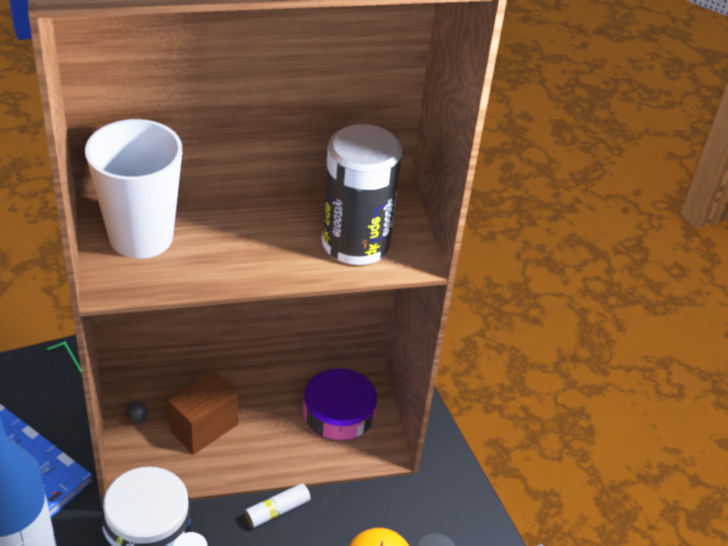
**Question:** How far is the can located at (339,404) from where the picture was taken? Report lengths in cm. Just the number.
**Answer:** 131

**Question:** how wide would u say the can located at (339,404) is
Report lengths in cm. Just the number.
**Answer:** 8

**Question:** Compute the depth of the jar located at (146,509) in camera coordinates. Report lengths in cm. Just the number.
**Answer:** 112

